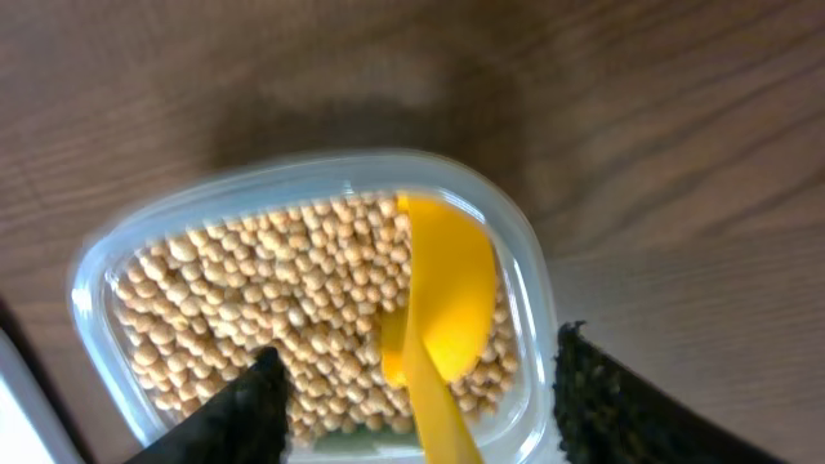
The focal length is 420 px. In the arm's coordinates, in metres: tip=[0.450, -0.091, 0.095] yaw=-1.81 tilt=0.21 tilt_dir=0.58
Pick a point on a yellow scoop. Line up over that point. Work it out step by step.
Yellow scoop: at (433, 334)
Where the gripper would land: (427, 306)
Offset right in the image ~ 0.002 m
Offset up in the image ~ -0.010 m
Image right, in the arm's axes = (cos(yaw), sin(yaw)) = (cos(-1.81), sin(-1.81)) = (-0.237, -0.972)
Image up, in the arm's axes = (-sin(yaw), cos(yaw)) = (0.972, -0.237)
Move = offset right * image right + offset up * image up = 0.002 * (-0.237, -0.972) + (-0.010) * (0.972, -0.237) = (-0.010, 0.000) m
Target = tip + move = (0.450, -0.091) + (-0.010, 0.000) = (0.440, -0.091) m
Distance to move = sqrt((-0.010)**2 + 0.000**2) = 0.010 m
Lined up to begin with (within 0.02 m)? 0.010 < 0.02, so yes
